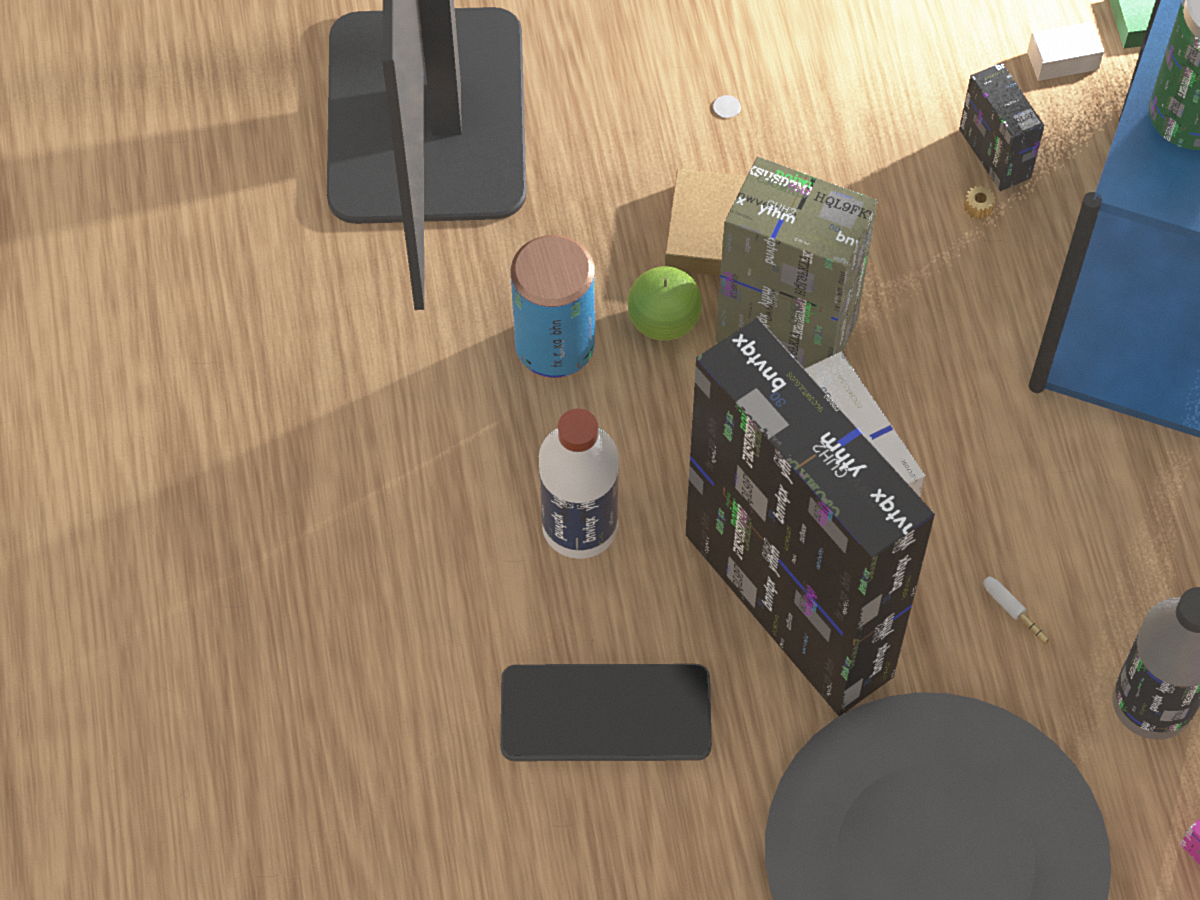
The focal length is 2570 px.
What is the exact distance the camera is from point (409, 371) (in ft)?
6.951

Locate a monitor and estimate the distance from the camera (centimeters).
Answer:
(455,118), 219.5 centimeters

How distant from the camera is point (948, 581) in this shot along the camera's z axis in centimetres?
202.9

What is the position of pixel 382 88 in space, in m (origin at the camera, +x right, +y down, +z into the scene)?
(-0.189, -0.315, 2.240)

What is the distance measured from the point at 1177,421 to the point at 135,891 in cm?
90.2

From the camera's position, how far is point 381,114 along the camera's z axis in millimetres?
2227

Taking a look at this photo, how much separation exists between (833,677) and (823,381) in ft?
0.796

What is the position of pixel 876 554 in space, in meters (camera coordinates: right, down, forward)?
(0.185, 0.070, 1.724)

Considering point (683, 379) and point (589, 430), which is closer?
point (589, 430)

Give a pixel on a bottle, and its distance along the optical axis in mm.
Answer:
(579, 486), 1934 mm

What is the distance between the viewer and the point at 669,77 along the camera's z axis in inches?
88.84

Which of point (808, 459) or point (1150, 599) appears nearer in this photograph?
point (808, 459)

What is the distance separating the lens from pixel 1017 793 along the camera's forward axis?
193.9cm

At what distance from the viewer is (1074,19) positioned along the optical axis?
2.285 metres

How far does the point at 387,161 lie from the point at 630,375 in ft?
0.957

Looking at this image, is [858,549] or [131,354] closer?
[858,549]

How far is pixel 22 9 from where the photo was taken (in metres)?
2.293

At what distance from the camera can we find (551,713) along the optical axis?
1.969 metres

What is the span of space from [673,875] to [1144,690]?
375 mm
